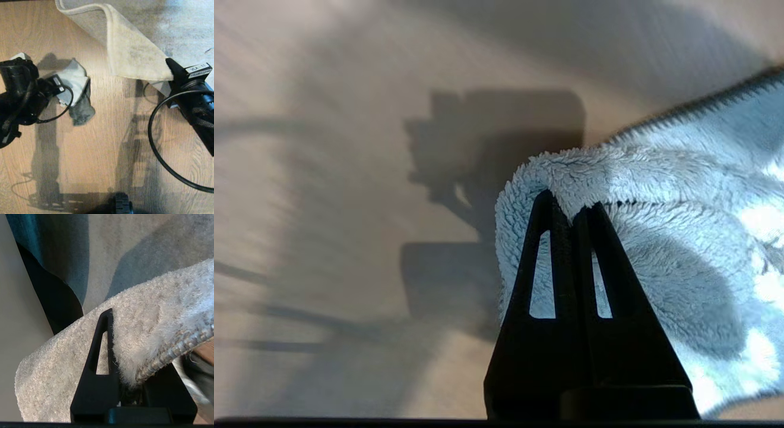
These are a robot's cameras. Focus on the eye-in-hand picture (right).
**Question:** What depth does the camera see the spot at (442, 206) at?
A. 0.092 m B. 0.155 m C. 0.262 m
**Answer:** B.

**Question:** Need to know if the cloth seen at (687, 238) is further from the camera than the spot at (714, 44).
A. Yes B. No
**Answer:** A.

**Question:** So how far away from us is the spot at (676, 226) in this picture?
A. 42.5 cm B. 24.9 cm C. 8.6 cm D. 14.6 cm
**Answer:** D.

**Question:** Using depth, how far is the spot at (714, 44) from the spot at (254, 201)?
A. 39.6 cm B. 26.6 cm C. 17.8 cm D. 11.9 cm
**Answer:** C.

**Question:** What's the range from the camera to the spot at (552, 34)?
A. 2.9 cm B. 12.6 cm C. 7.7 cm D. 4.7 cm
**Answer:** B.

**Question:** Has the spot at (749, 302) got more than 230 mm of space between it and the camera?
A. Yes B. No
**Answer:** B.

